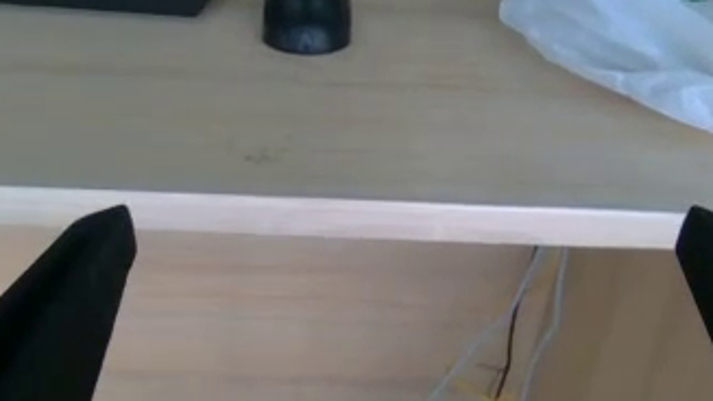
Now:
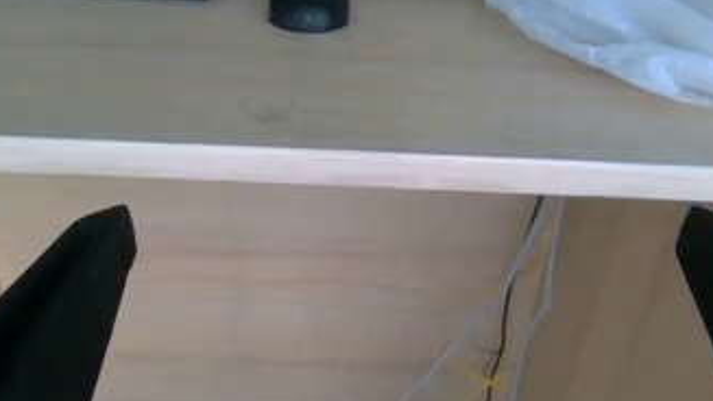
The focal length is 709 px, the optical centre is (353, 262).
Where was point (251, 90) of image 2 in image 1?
[243, 124]
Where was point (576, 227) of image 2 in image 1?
hidden
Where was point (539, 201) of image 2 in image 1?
hidden
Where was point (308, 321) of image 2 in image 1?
[308, 338]
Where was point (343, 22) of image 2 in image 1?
[344, 43]
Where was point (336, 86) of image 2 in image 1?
[337, 118]
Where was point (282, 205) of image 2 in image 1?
hidden
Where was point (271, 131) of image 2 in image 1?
[264, 176]
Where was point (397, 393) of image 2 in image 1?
out of view
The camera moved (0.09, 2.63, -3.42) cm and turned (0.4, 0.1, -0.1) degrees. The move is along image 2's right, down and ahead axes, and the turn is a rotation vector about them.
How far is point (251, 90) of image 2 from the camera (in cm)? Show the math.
Match in image 1: (243, 124)
Lens distortion: small
Corrected for the turn = (243, 124) rotated by (-0.4, -0.1, 0.1) degrees = (242, 129)
Disparity in y = 129 − 90 = 39 px
Pixels from centre = 129 − 262 = -133 px
Depth = (focal length × move down − pixels from centre × move ahead) ÷ disparity = (709 × 2.63 − (-133) × (-3.42)) ÷ 39 = (1864.67 − 454.86) ÷ 39 = 1409.81 ÷ 39 = 36.1 cm
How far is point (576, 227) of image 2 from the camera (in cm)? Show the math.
Match in image 1: hidden, so can't triangulate
Depth ≈ 79.6 cm
